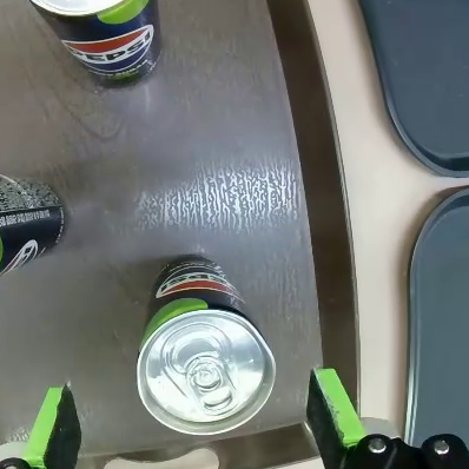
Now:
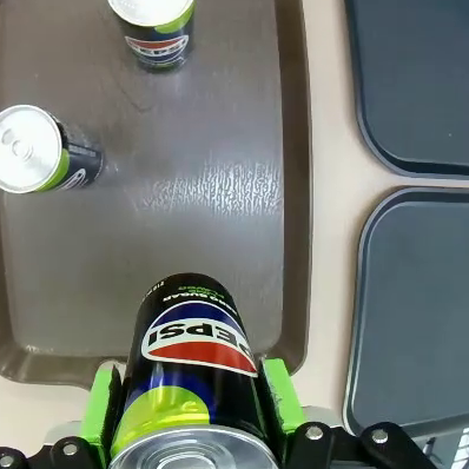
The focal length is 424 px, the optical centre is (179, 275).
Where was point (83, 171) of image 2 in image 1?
[32, 243]
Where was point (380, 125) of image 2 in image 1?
[414, 116]
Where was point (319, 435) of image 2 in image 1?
on the gripper
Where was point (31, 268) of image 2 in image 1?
out of view
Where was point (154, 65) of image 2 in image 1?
[113, 76]
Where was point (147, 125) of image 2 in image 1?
[116, 159]
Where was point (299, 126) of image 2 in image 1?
[319, 132]
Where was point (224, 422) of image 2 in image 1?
on the gripper
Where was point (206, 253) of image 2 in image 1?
hidden
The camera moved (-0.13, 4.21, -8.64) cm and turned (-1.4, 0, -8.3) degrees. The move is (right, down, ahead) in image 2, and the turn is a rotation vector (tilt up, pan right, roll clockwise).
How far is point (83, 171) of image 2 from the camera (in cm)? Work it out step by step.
Same point in image 1: (32, 243)
Lens distortion: too large to triangulate
Depth ≈ 28.6 cm
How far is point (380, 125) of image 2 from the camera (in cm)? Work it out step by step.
Same point in image 1: (414, 116)
Lens distortion: too large to triangulate
Depth ≈ 33.3 cm
